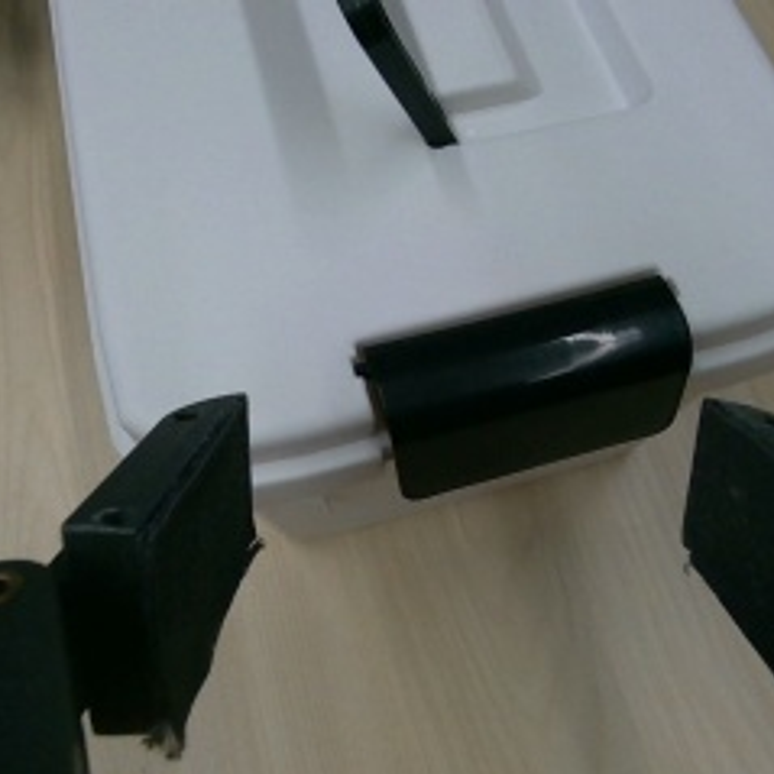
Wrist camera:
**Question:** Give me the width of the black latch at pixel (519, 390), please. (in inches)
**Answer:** 1.4 in.

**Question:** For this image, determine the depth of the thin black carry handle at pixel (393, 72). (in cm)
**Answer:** 14.7 cm.

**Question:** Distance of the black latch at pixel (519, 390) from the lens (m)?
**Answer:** 0.147 m.

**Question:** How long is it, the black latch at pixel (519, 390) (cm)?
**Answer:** 6.7 cm.

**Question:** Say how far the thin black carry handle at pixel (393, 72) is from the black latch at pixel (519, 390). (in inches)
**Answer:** 2.8 in.

